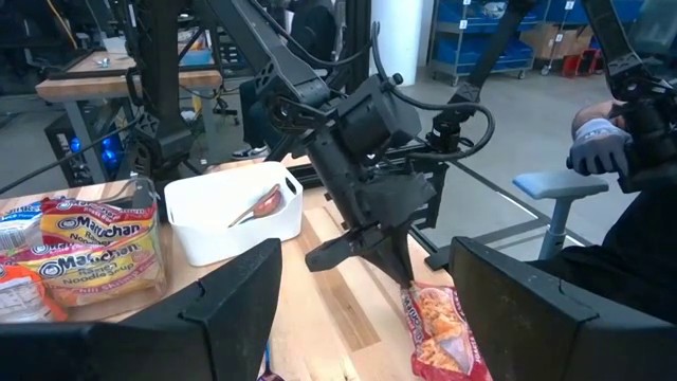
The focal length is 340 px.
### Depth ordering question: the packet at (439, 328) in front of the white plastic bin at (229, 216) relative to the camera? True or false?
true

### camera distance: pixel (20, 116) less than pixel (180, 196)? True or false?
false

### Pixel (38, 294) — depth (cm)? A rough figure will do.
38 centimetres

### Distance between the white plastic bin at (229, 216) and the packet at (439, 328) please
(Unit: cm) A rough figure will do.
42 centimetres

